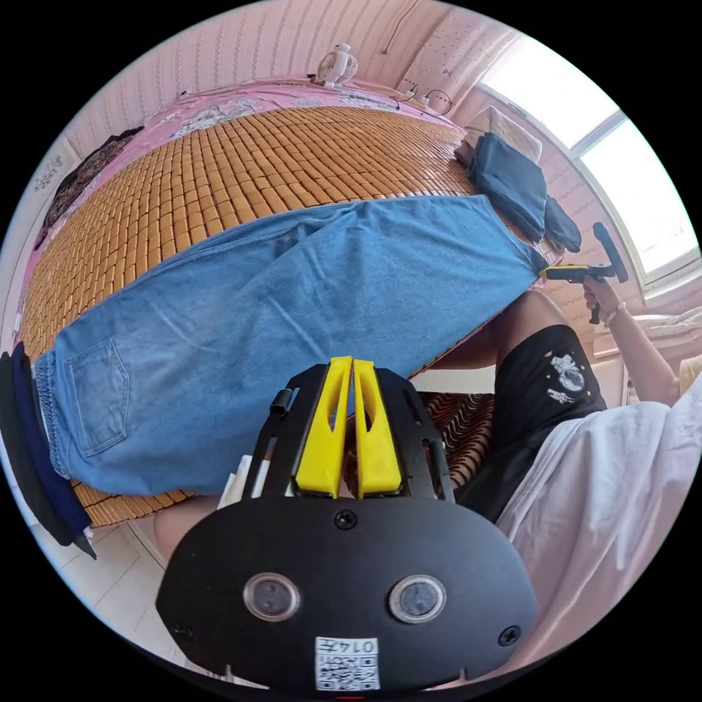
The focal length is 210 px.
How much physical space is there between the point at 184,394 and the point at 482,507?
0.307 meters

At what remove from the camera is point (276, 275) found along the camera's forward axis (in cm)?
19.1

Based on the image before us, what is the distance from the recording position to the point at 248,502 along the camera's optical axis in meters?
0.047

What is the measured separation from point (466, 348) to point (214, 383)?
51.9 centimetres

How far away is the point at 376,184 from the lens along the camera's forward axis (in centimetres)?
28.8

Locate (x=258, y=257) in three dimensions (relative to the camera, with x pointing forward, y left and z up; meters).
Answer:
(0.197, 0.104, 0.110)

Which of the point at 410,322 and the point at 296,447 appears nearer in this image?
the point at 296,447

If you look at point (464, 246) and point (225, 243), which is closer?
point (225, 243)

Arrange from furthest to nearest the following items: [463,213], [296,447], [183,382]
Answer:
[463,213], [183,382], [296,447]

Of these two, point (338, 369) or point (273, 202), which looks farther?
point (273, 202)

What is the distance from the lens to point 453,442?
297mm

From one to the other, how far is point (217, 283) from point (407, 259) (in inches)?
8.98

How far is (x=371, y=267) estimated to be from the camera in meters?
0.228

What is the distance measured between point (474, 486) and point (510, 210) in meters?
0.632

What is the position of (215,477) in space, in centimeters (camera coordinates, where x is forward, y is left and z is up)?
(15.1, 13.2, -11.5)

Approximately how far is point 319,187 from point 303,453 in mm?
361

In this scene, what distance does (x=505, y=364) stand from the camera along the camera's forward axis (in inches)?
11.58

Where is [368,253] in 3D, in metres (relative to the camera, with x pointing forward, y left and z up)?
(0.232, -0.018, 0.127)

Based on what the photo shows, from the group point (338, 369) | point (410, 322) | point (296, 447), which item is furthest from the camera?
point (410, 322)

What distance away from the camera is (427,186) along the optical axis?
1.054 ft

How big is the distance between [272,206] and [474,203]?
410mm

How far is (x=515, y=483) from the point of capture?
140 millimetres

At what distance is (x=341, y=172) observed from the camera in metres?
0.281
